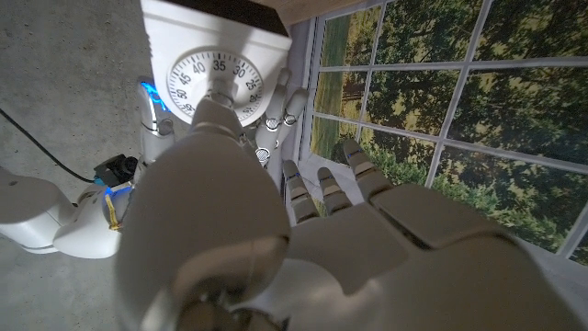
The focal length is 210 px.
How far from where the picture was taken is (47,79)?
598mm

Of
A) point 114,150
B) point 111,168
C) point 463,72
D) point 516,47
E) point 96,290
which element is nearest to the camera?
point 111,168

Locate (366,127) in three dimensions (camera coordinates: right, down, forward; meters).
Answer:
(0.204, -0.105, 0.548)

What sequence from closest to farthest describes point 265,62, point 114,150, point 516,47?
1. point 265,62
2. point 516,47
3. point 114,150

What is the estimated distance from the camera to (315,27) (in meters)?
0.65

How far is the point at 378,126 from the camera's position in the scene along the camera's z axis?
52.0 cm

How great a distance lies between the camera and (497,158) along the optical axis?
1.161ft

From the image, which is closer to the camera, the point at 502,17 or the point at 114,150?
the point at 502,17

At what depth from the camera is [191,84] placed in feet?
0.38

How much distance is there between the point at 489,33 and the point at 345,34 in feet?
1.03

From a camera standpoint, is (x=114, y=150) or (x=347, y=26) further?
(x=114, y=150)

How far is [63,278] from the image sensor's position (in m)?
0.76

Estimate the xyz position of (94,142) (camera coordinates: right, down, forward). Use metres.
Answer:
(-0.636, -0.082, 0.670)

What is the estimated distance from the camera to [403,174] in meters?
0.49

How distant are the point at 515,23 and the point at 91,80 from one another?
1011mm

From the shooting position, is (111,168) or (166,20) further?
(111,168)

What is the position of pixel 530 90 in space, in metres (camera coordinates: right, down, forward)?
(0.366, -0.111, 0.313)

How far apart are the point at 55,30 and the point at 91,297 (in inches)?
34.07

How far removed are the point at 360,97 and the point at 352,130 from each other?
0.267 ft

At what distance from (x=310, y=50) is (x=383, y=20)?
25.6 centimetres

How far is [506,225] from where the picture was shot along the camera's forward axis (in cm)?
35.9

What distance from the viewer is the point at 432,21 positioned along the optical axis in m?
0.40

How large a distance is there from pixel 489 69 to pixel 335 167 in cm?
39.0
